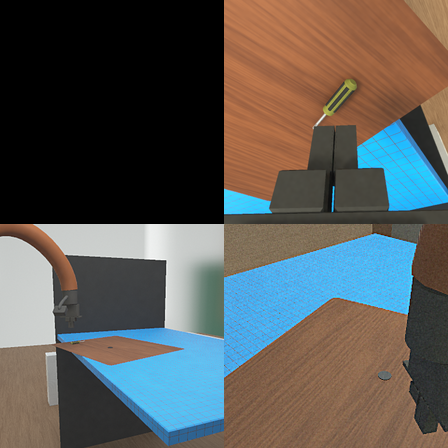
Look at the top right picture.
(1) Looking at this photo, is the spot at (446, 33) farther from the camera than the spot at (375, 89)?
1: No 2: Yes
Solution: 2: Yes
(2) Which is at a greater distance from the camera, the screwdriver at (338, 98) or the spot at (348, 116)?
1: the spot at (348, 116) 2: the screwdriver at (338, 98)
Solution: 1: the spot at (348, 116)
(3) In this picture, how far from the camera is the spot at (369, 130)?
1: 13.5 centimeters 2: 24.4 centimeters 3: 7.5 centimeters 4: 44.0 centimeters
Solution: 2: 24.4 centimeters
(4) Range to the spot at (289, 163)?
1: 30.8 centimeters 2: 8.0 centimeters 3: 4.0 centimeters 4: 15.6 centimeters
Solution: 1: 30.8 centimeters
